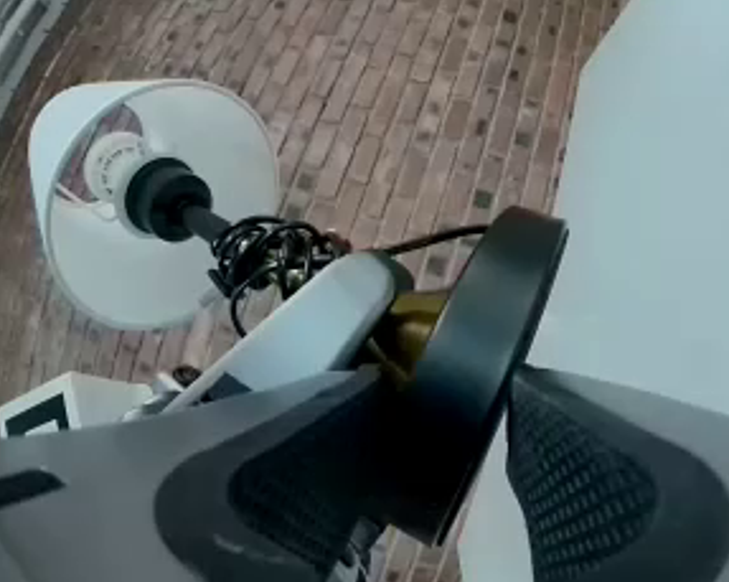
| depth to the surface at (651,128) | 0.41 metres. |
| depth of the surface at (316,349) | 0.13 metres. |
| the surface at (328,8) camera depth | 0.88 metres. |
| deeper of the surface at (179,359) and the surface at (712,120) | The surface at (179,359). |
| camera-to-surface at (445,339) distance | 0.11 metres. |
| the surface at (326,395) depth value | 0.10 metres. |
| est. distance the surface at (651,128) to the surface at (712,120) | 0.15 metres. |
